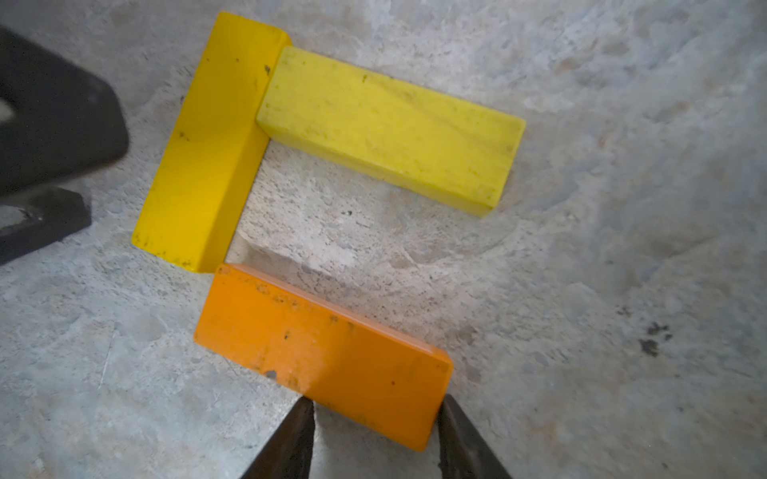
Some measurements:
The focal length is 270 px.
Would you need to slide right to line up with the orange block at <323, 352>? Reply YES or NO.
NO
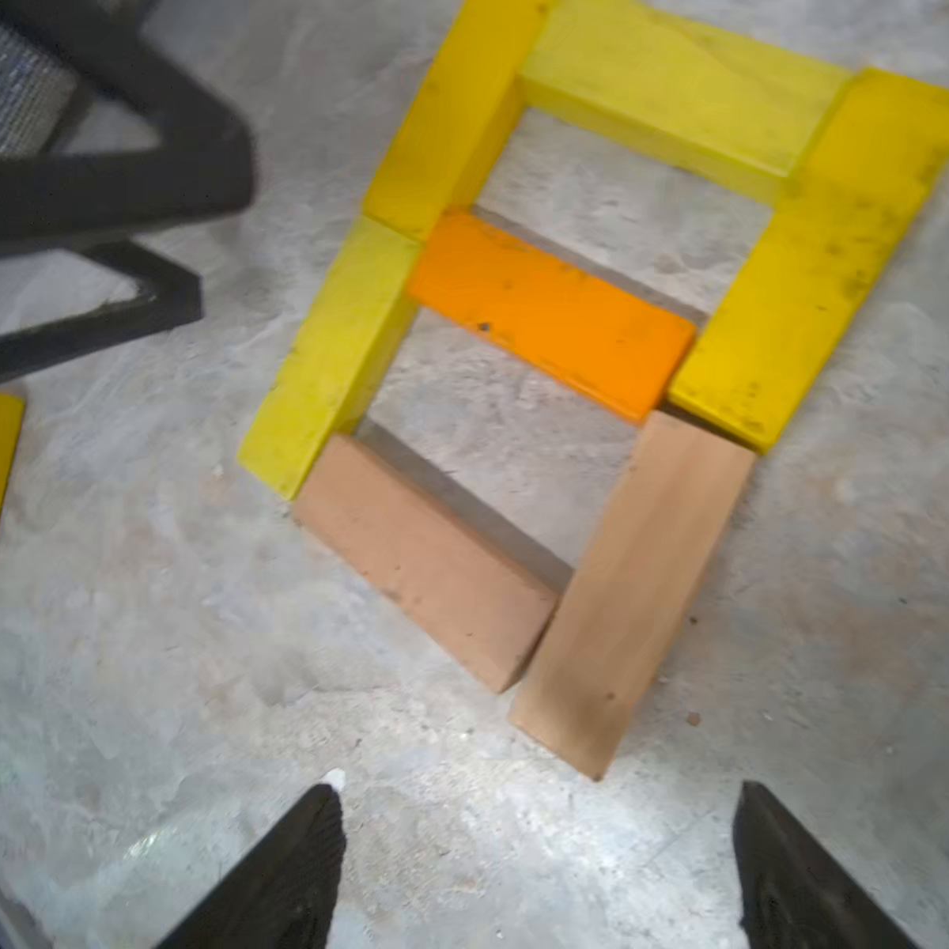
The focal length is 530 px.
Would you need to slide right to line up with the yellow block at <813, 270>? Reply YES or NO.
YES
